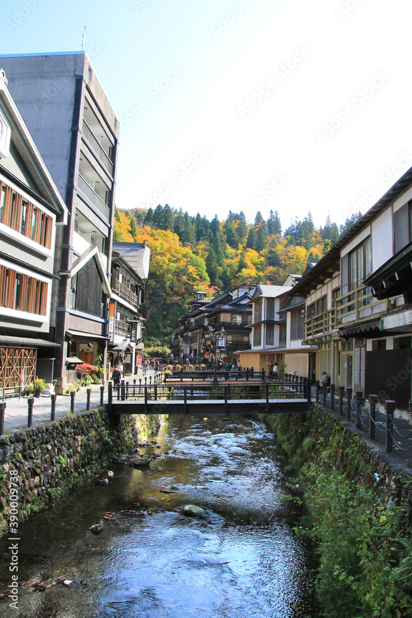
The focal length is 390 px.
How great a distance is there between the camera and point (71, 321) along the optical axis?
77.8 feet

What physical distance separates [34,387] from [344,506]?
633 inches

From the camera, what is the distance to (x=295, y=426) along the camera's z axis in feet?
65.1

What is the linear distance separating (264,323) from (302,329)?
36.3 ft

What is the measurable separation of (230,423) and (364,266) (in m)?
16.4

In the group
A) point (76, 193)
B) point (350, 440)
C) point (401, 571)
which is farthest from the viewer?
point (76, 193)

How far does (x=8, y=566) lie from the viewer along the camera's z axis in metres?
7.92

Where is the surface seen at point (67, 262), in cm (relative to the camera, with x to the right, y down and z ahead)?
(-809, -271, 2269)

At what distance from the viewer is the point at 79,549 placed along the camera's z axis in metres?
8.96

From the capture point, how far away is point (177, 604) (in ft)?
23.8

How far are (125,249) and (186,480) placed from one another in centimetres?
3845

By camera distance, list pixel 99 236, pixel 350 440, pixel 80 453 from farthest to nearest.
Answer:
1. pixel 99 236
2. pixel 80 453
3. pixel 350 440

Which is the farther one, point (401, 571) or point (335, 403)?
point (335, 403)

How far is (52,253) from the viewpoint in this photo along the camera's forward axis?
21875 millimetres

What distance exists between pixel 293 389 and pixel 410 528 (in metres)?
18.3

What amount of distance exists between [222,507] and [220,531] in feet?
5.20

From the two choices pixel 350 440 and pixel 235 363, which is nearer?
pixel 350 440

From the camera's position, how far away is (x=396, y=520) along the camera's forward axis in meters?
5.94

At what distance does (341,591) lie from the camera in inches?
256

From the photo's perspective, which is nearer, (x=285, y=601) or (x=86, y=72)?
(x=285, y=601)

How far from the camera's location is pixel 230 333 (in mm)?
58562

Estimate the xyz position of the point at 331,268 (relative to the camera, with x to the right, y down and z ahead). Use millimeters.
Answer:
(7074, -2283, 22000)

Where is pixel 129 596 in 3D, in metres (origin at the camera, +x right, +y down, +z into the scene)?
(-1.45, 5.45, 7.40)
